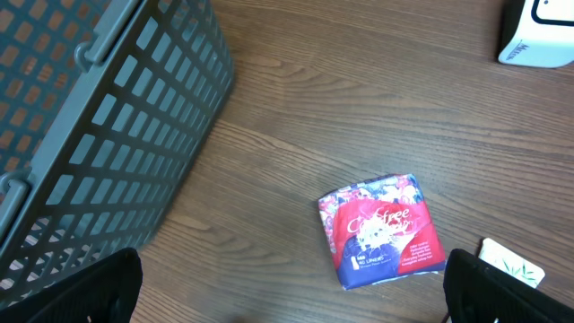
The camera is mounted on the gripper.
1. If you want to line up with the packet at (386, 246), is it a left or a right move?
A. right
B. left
A
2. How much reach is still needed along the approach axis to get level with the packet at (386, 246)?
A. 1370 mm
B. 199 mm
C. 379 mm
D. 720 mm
B
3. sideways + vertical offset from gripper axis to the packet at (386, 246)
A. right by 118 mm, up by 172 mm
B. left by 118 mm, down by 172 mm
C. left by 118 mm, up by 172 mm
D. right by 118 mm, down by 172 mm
D
